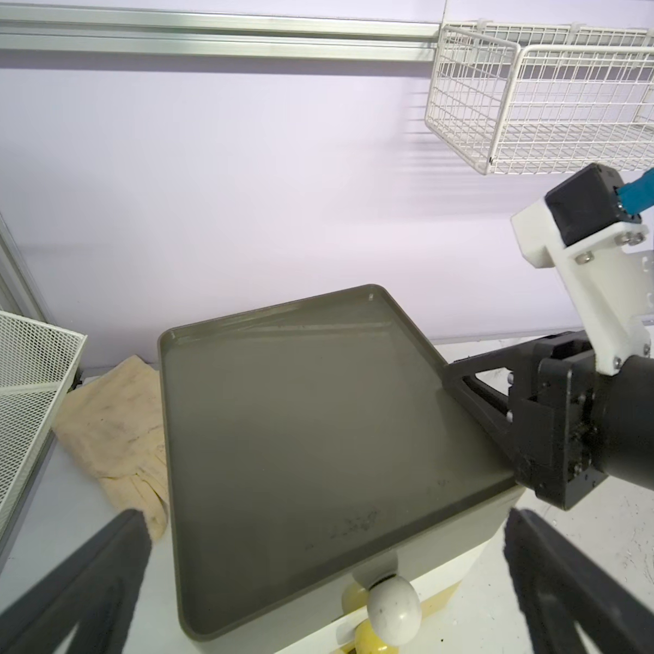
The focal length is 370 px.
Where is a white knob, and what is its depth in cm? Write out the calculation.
Location: (395, 614)
Edge pixels: (370, 622), (419, 601)
Apparent span = √((419 - 370)² + (622 - 601)²) = 53 px
Actual span ≈ 2.8 cm
Depth = focal length × actual span / apparent span = 370 × 2.8 / 53 = 19.5 cm
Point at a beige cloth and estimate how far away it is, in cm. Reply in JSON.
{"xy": [108, 425], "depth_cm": 46.8}
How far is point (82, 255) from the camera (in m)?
0.470
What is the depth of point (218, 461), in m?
0.221
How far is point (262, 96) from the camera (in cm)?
38.8
